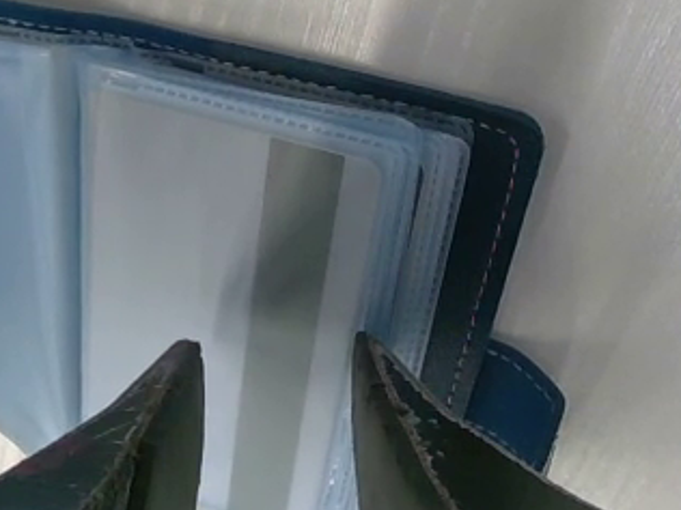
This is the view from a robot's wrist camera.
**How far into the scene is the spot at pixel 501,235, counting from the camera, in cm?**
14.5 cm.

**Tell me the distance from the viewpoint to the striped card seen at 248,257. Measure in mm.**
152 mm.

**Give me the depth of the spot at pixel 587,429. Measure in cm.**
15.9 cm.

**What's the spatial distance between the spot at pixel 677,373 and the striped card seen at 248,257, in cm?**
7.7 cm.

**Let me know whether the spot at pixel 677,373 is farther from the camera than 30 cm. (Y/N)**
N.

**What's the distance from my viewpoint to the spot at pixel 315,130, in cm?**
13.8 cm.

